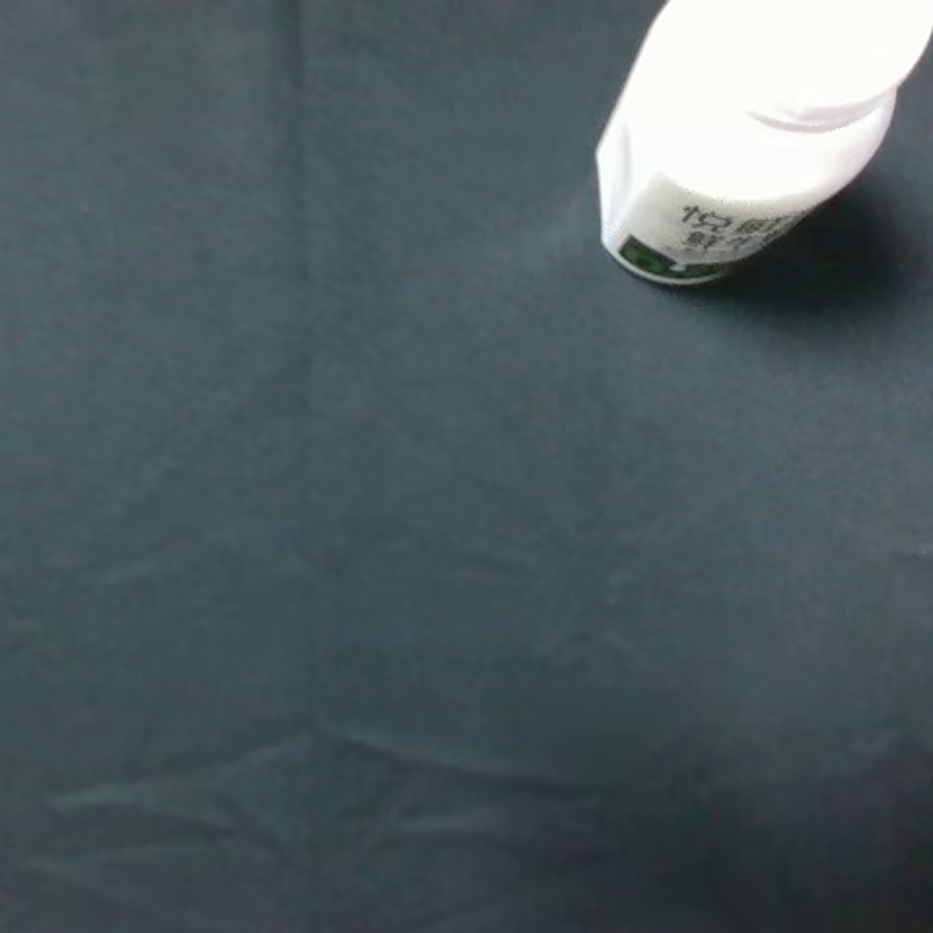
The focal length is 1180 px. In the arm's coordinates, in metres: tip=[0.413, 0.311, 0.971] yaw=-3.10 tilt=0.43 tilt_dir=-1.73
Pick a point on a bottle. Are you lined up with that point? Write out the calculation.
Bottle: at (755, 107)
Going straight down, the gripper lands at: (352, 584)
Offset right in the picture ≈ 0.077 m
Offset up in the picture ≈ 0.105 m
Picture right, in the arm's axes = (cos(yaw), sin(yaw)) = (cos(-3.10), sin(-3.10)) = (-0.999, -0.042)
Picture up, in the arm's axes = (-sin(yaw), cos(yaw)) = (0.042, -0.999)
Move = offset right * picture right + offset up * picture up = 0.077 * (-0.999, -0.042) + 0.105 * (0.042, -0.999) = (-0.073, -0.108) m
New position = tip + move = (0.413, 0.311) + (-0.073, -0.108) = (0.340, 0.203) m
Distance to move = sqrt((-0.073)^2 + (-0.108)^2) = 0.130 m
Lined up (within 0.02 m)? 0.130 >= 0.02, so no
